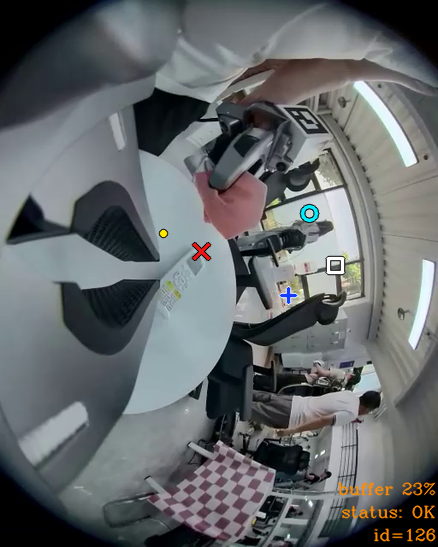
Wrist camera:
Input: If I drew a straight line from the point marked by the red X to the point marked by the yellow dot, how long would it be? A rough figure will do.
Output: About 10 cm, straight-line.
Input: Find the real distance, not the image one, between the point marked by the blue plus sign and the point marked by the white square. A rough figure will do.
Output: The distance is about 140 cm.
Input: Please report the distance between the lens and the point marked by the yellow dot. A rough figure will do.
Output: Roughly 22 cm from the viewpoint.
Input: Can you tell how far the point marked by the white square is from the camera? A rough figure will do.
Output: About 248 cm.
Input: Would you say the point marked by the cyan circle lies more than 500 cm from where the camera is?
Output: No
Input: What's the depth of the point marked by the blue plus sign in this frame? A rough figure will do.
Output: I'd estimate 317 cm.
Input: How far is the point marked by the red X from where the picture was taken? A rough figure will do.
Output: It's 31 cm away.
